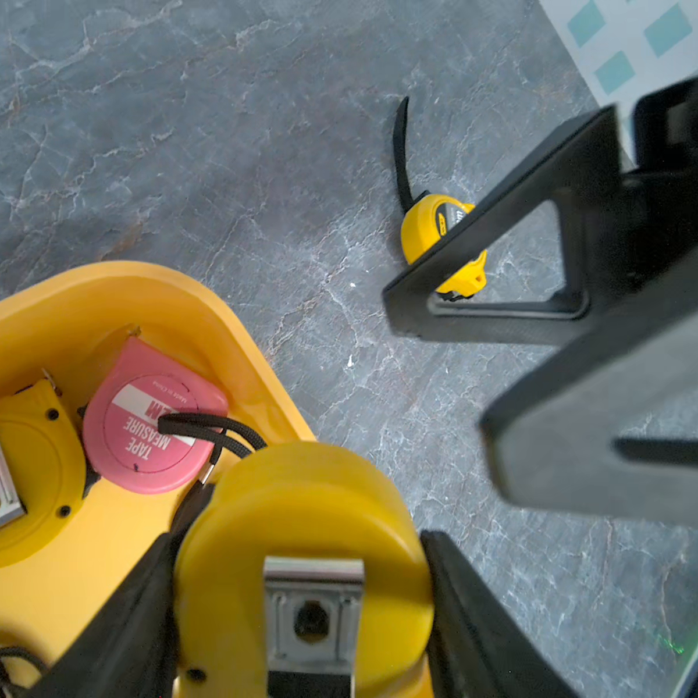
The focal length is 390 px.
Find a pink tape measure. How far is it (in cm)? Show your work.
Position in the image: (150, 461)
Opposite edges: (95, 393), (206, 459)
Size in pixels = √((206 - 95)² + (459 - 393)²) = 129 px
Real size ≈ 5.7 cm
Distance from the camera = focal length · real size / size in pixels = 390 · 5.7 / 129 = 17.2 cm
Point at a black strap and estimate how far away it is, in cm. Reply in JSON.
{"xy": [402, 110], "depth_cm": 29.4}
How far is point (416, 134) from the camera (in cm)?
29.9
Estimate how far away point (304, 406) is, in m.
0.228
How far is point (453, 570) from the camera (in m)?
0.074
